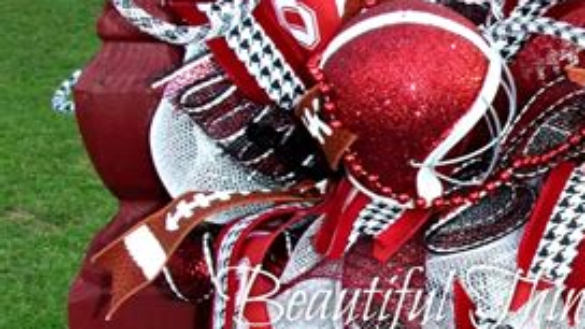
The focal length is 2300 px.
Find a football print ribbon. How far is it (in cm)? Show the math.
Location: (170, 235)
Edge pixels: (106, 272), (304, 190)
Size in pixels = sqrt((304 - 106)^2 + (272 - 190)^2) = 214 px
Real size: about 13.0 cm
Depth = focal length * real size / size in pixels = 2300 * 13.0 / 214 = 139.7 cm
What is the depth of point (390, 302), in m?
1.412
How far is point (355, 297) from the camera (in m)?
1.407
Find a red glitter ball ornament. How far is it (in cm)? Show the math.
Location: (409, 93)
Edge pixels: (396, 196), (420, 1)
Size in pixels = sqrt((420 - 396)^2 + (196 - 1)^2) = 196 px
Real size: about 11.5 cm
Depth = focal length * real size / size in pixels = 2300 * 11.5 / 196 = 134.9 cm
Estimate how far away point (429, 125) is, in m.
1.337
